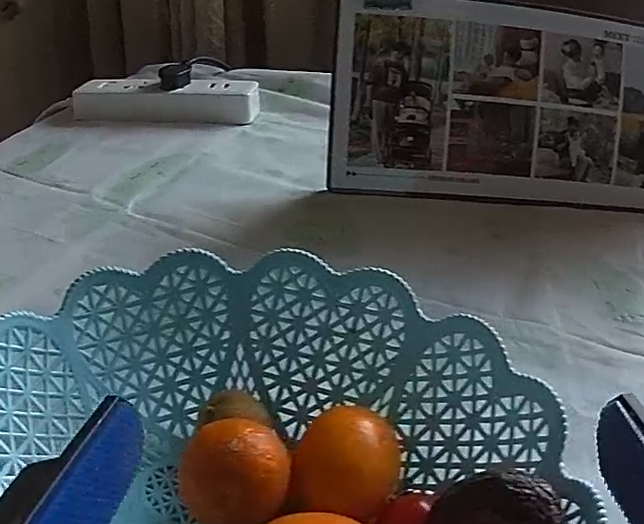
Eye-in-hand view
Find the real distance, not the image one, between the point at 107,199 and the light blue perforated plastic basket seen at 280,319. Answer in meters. 0.216m
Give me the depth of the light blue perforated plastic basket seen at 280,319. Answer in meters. 0.237m
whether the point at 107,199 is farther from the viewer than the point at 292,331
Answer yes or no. yes
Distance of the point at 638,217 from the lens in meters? 0.384m
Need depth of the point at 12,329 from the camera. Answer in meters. 0.195m
